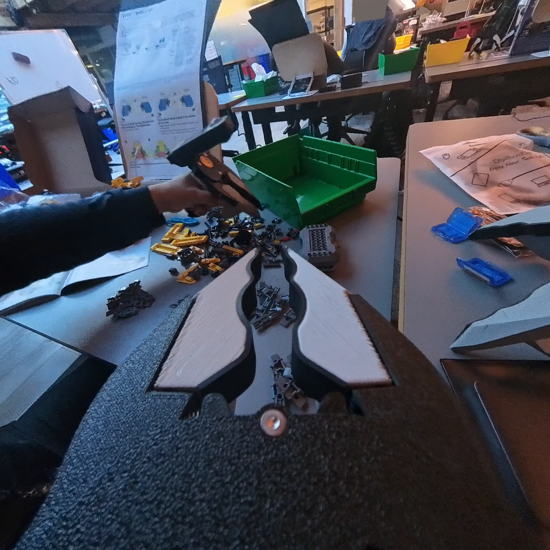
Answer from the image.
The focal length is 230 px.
Between the upright instruction sheet located at <157, 89> and the open booklet located at <104, 267>, the one that comes first in depth is the open booklet.
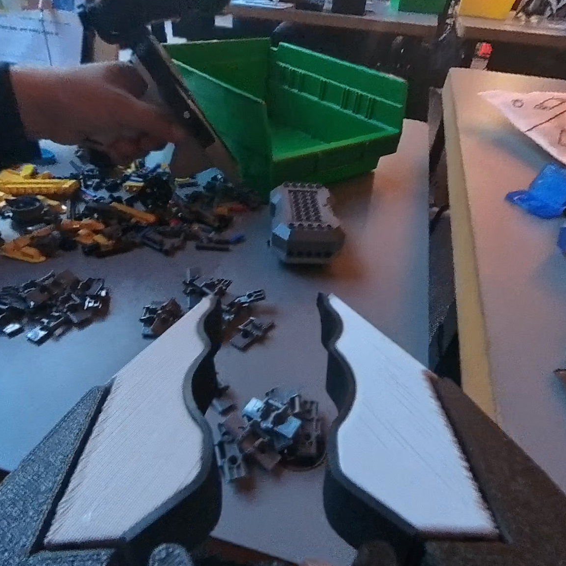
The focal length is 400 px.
Between the point at <332, 15> and the point at <539, 508>, the one that comes first in depth is the point at <539, 508>.
